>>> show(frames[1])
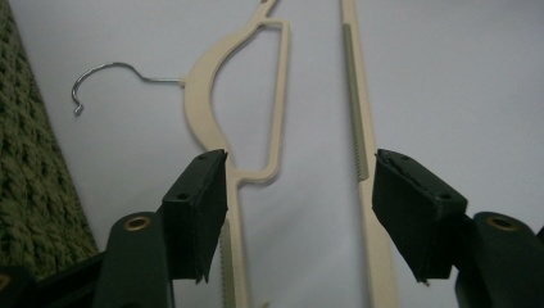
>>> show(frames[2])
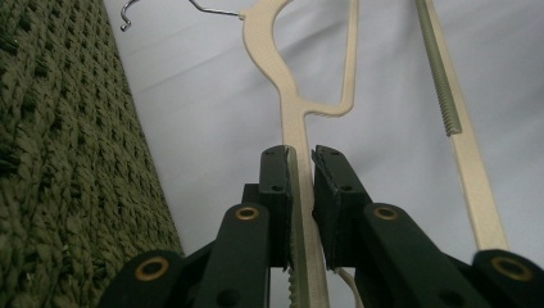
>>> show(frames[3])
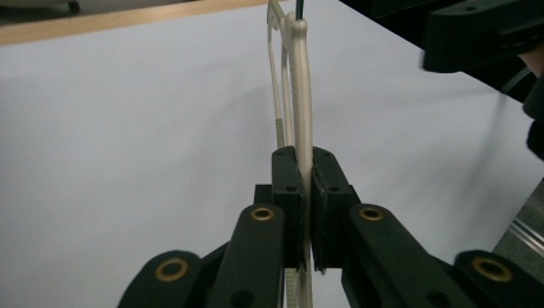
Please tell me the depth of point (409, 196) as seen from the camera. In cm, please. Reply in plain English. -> As far as I can tell, point (409, 196) is 27.4 centimeters from the camera.
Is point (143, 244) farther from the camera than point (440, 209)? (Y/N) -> N.
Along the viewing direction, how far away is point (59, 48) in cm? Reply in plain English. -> The estimated depth of point (59, 48) from the camera is 34.6 centimeters.
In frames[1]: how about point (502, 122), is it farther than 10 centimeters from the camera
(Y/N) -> Y.
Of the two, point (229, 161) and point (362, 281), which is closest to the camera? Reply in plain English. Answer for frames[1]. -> Comparing how far point (229, 161) and point (362, 281) are from the camera, the nearer is point (362, 281).
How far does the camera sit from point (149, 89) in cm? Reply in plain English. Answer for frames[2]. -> The estimated depth of point (149, 89) from the camera is 23.7 centimeters.
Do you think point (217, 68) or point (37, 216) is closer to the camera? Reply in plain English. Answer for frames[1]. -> Of the two, point (217, 68) and point (37, 216), the one nearest the camera is point (37, 216).
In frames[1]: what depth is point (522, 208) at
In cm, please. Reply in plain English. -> As far as I can tell, point (522, 208) is 15.5 centimeters from the camera.
